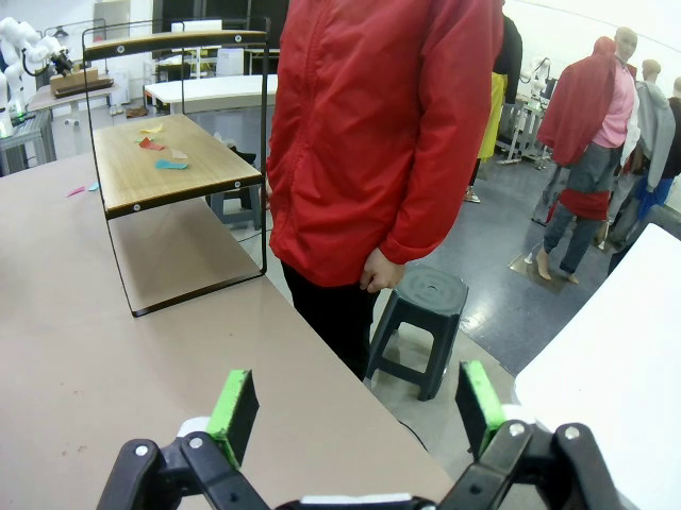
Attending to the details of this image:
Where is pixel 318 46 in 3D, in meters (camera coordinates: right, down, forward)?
(-0.035, -0.347, 0.537)

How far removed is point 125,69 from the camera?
437.1 centimetres

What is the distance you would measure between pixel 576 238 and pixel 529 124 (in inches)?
112.40

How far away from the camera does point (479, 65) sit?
453 mm

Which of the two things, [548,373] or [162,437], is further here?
[548,373]

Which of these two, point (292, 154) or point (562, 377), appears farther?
point (292, 154)

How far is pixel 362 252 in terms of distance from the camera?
2.161 feet

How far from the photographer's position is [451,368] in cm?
153.6

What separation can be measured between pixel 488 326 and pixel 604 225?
187.2 cm

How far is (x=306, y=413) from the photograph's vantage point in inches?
15.17

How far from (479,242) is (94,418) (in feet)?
8.16

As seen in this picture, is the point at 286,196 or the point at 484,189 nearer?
the point at 286,196

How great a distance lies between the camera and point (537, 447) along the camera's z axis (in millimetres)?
88

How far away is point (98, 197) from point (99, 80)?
171.9 centimetres

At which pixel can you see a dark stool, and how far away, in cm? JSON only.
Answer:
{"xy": [419, 309], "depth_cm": 124.9}

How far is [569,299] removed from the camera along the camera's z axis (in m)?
2.06

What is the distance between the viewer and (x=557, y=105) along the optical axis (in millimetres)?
1797

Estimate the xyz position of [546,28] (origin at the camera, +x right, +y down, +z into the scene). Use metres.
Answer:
(3.047, -3.515, 4.301)
